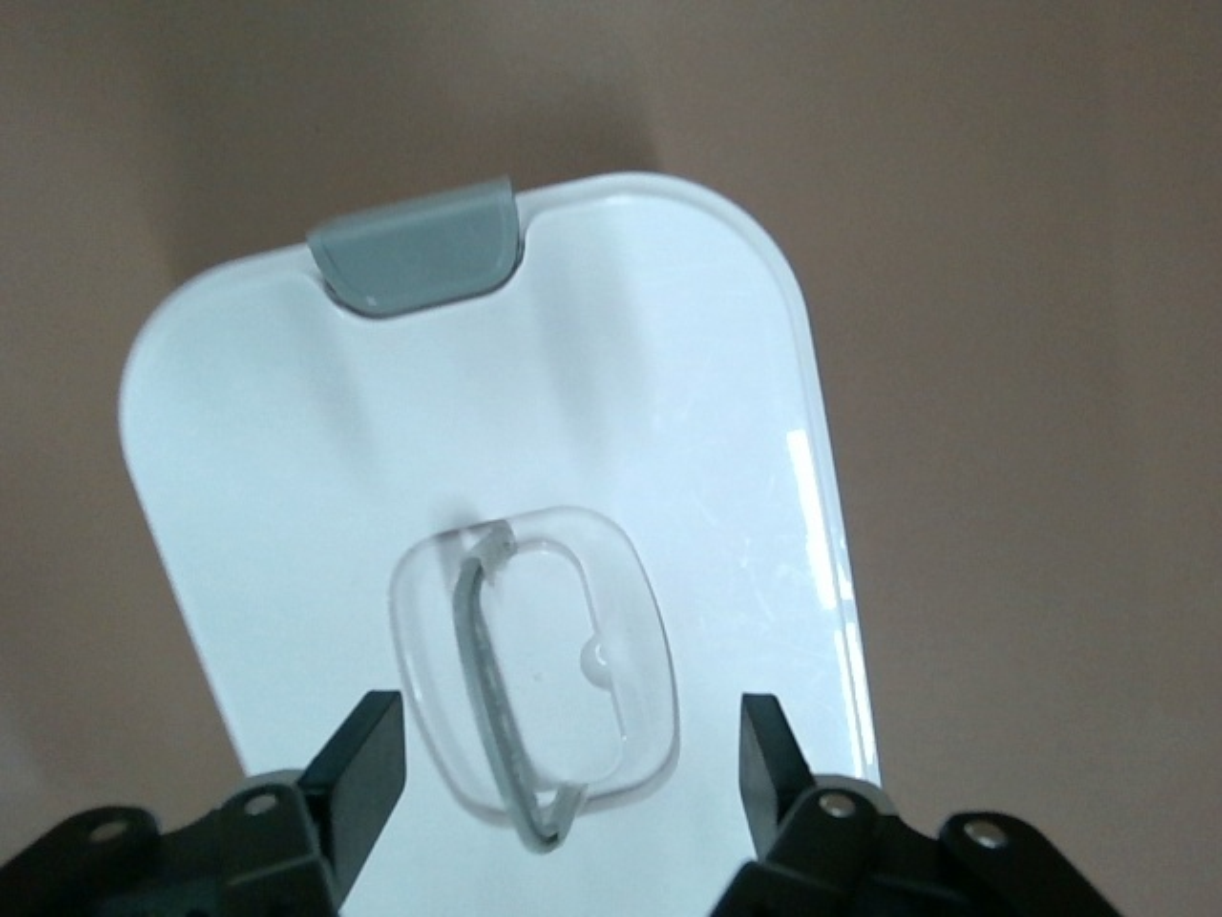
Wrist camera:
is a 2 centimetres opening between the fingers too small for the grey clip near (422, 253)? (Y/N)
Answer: Y
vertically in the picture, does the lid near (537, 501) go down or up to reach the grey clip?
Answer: up
